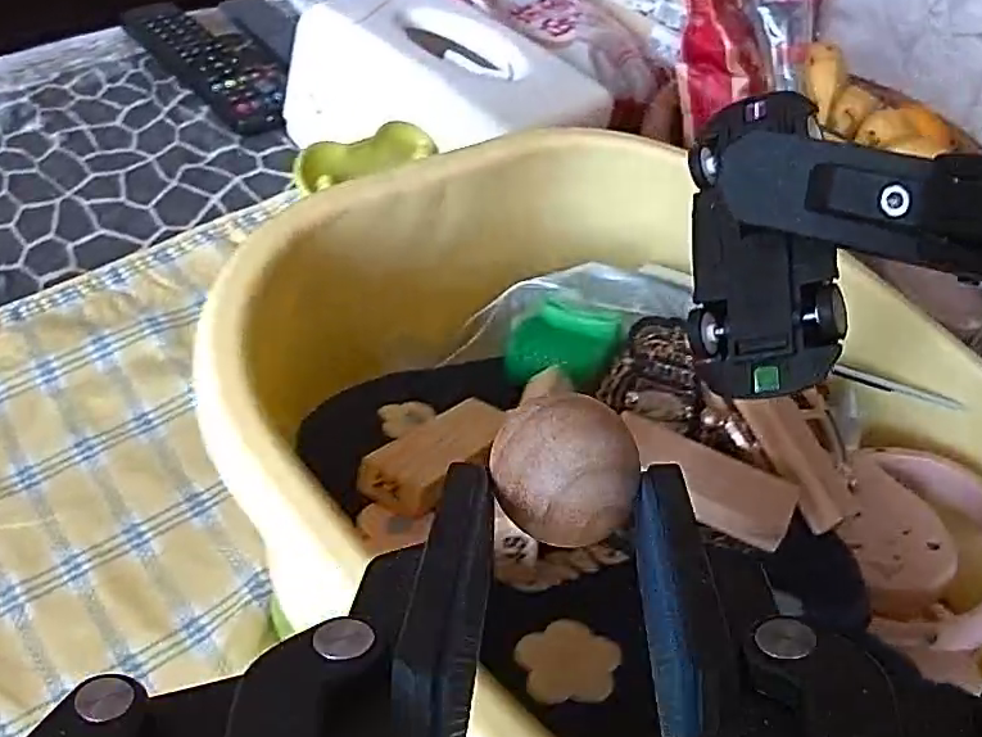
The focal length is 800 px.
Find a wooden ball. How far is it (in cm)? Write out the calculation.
Pixel: (564, 459)
Opposite edges: (542, 398), (591, 544)
Apparent span = √((591 − 542)² + (544 − 398)²) = 154 px
Physical span ≈ 2.3 cm
Distance = focal length × physical span / apparent span = 800 × 2.3 / 154 = 11.9 cm
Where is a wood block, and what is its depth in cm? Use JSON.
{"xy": [399, 476], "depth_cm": 17.3}
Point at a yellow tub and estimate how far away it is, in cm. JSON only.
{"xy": [371, 274], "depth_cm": 23.1}
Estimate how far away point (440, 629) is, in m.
0.081
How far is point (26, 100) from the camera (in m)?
0.433
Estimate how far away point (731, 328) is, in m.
0.150
